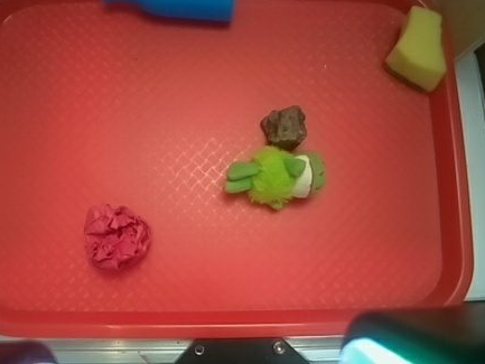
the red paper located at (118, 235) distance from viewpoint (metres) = 0.27
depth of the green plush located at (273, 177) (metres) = 0.26
